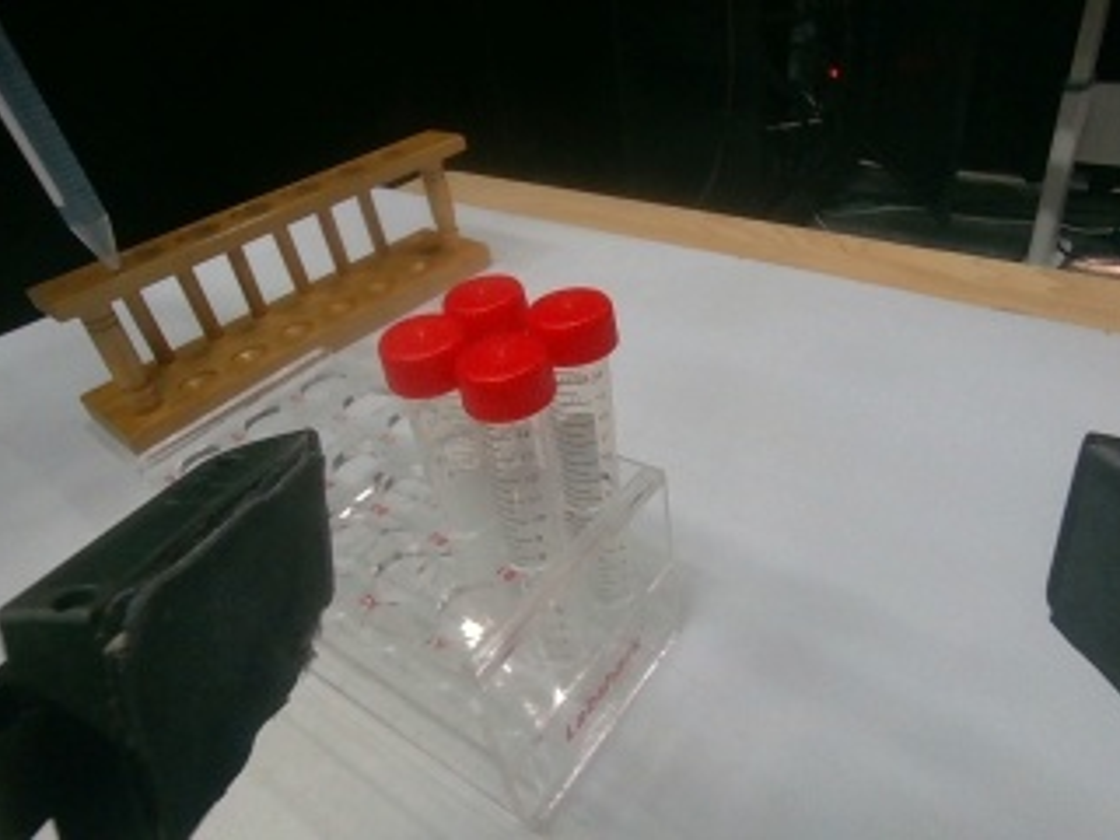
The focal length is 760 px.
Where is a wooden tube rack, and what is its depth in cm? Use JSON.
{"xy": [166, 390], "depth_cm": 39.4}
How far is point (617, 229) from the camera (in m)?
0.585
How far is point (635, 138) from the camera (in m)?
1.645
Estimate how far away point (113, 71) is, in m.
0.956
